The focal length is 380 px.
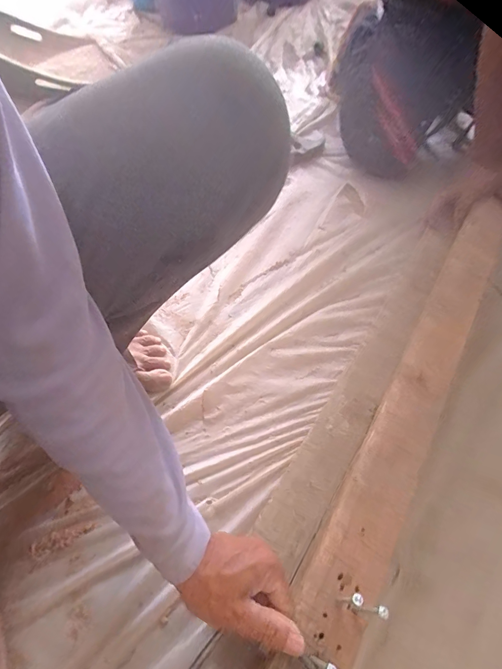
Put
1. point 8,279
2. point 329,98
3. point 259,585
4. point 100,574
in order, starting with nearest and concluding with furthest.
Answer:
point 8,279 < point 259,585 < point 100,574 < point 329,98

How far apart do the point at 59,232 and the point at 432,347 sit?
426mm

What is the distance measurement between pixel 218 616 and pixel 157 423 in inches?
6.30

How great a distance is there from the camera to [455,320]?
0.492 meters

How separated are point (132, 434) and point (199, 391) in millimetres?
231

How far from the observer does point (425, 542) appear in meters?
0.399

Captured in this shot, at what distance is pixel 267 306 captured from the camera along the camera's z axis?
624 millimetres

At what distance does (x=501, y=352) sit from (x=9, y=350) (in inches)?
23.28

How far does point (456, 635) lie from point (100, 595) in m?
0.372

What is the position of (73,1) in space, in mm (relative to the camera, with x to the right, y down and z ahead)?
(-588, -1091, 1321)

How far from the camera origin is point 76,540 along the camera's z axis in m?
0.407

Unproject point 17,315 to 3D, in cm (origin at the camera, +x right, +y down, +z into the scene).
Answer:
(-14.3, -1.1, 22.7)

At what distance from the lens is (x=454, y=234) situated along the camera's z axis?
672 millimetres

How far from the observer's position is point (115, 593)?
37.8 centimetres

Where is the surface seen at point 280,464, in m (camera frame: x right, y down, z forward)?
(0.037, 0.167, 0.465)

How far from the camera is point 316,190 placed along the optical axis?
778mm

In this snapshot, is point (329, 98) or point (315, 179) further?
point (329, 98)

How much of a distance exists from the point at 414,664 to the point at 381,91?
803 mm

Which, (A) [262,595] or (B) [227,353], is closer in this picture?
(A) [262,595]

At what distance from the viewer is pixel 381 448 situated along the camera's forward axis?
394 mm

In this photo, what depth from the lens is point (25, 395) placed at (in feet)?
0.806

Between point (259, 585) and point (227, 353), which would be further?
point (227, 353)

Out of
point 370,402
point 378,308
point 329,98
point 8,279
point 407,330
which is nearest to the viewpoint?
point 8,279
